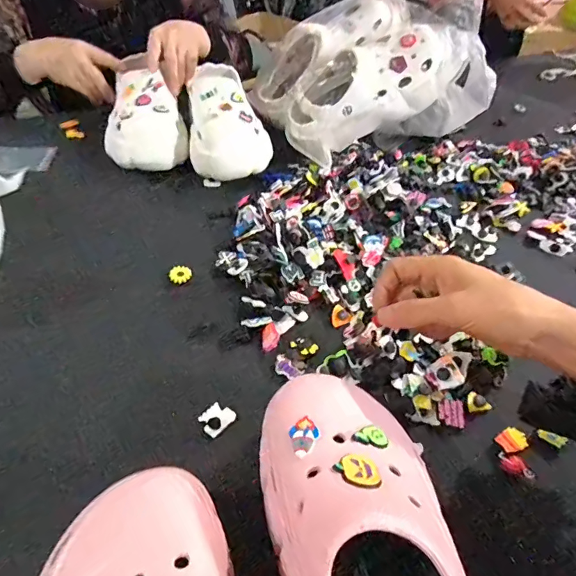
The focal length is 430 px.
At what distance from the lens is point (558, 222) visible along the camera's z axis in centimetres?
59.8

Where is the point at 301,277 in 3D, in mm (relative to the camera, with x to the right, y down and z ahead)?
(16, -12, 495)

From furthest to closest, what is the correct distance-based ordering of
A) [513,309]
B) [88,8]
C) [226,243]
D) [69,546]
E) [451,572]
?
[88,8]
[226,243]
[513,309]
[69,546]
[451,572]

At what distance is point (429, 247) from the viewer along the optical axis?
549mm

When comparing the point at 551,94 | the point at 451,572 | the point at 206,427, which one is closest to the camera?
the point at 451,572

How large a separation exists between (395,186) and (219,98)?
292mm

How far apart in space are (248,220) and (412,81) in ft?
1.11

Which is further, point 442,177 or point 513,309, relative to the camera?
point 442,177

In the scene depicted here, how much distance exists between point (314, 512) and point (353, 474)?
0.03 metres

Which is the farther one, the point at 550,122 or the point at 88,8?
the point at 550,122

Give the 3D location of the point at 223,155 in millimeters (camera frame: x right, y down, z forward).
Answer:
(-92, -189, 617)

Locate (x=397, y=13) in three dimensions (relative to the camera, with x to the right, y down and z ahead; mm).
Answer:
(177, -443, 699)

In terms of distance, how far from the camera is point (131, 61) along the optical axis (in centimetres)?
70.6

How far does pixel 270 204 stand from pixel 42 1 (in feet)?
2.02

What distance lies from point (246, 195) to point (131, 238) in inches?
6.45

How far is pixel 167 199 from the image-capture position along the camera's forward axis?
620 millimetres

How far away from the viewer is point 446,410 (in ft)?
1.25

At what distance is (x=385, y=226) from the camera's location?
58.3cm

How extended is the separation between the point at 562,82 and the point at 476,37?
51.5 cm

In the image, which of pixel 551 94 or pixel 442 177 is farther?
pixel 551 94

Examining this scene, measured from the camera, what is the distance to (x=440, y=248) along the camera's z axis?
554mm

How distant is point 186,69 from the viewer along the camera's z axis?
68.4cm

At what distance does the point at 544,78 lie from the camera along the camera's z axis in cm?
108.6
